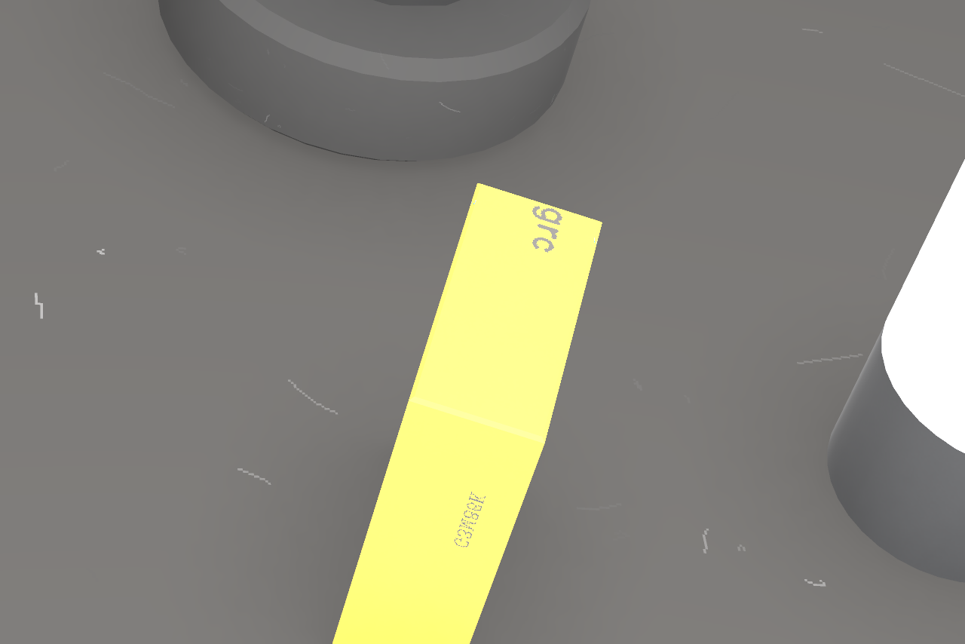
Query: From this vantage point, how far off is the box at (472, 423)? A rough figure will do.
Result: 20 inches
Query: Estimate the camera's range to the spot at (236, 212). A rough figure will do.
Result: 26 inches
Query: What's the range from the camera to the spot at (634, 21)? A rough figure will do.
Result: 29 inches
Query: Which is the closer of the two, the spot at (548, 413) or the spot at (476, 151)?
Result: The spot at (548, 413)
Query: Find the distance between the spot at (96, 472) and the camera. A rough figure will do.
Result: 23 inches
